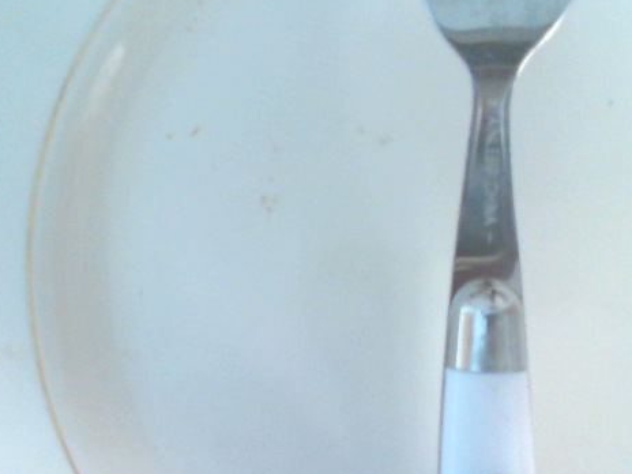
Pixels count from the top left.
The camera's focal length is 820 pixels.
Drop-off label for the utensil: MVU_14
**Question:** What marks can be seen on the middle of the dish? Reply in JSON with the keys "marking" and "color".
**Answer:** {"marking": "small scattered specks", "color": "brownish"}

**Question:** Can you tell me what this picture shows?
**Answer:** A close-up of a pale plate with a thin golden rim and a few crumb-like specks, with a metal utensil with a white handle on the right.

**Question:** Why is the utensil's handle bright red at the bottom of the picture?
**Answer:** It isn't red; the handle there is white.

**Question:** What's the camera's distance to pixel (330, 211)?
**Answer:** about 161 millimeters

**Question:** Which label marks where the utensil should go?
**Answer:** The utensil should go to MVU_14.

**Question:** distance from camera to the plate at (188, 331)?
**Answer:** about 160 millimeters

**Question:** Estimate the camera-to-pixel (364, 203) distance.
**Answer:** about 162 millimeters

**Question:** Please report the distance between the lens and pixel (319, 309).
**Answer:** about 162 millimeters

